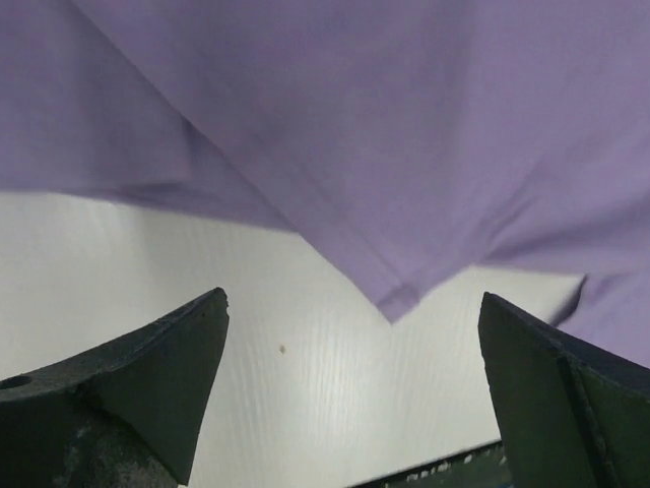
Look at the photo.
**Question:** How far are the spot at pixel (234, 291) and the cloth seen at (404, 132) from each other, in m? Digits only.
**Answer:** 0.111

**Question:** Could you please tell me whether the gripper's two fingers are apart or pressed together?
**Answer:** Apart, with the gripper open

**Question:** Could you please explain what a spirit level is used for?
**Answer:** A spirit level is used to check whether a surface is perfectly horizontal or vertical.

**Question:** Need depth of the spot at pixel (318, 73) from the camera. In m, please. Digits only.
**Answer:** 0.178

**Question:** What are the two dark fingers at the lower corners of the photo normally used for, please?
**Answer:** Grasping and holding objects

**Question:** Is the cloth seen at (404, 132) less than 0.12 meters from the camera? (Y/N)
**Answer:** N.

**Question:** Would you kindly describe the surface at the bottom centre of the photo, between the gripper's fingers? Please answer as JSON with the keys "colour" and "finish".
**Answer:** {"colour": "off-white", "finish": "smooth, slightly shiny"}

